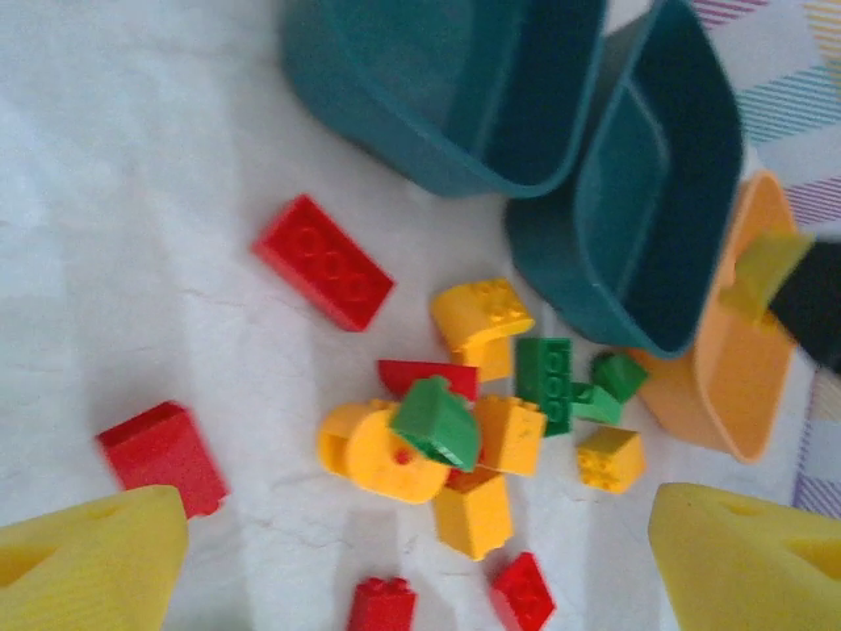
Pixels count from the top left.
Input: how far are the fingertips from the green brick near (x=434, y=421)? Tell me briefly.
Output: The gap is 13.4 centimeters.
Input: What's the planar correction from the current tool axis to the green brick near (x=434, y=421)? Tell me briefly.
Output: Move 0.9 centimeters right and 6.8 centimeters down.
